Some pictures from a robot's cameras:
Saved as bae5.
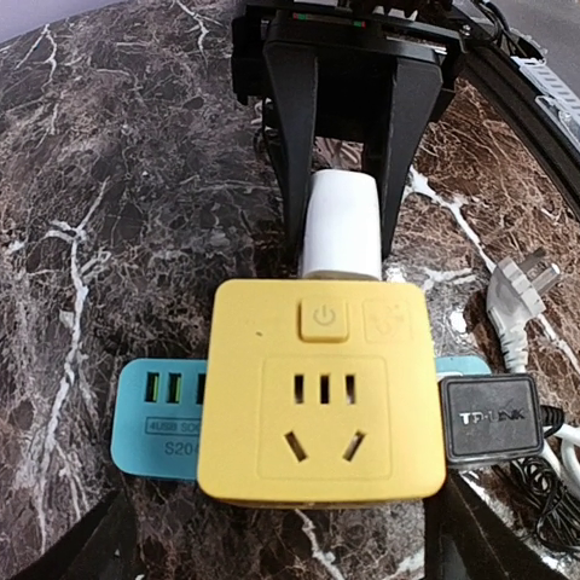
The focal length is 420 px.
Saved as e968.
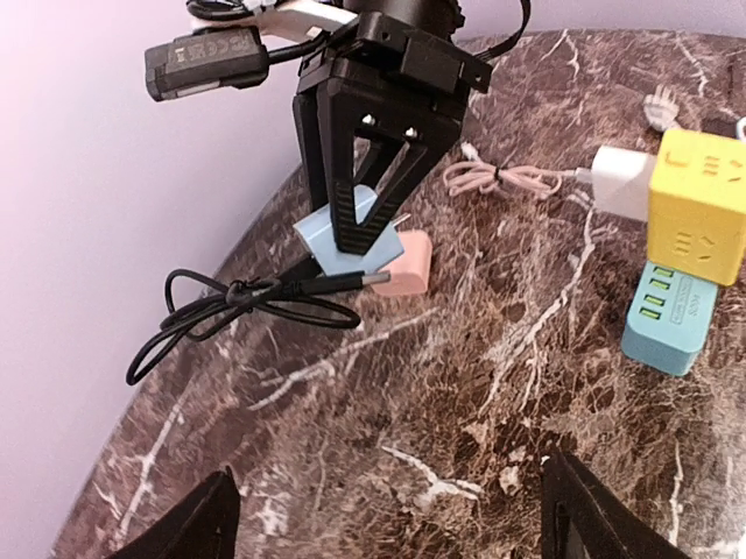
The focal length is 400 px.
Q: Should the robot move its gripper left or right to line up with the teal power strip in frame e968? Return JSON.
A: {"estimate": "right"}
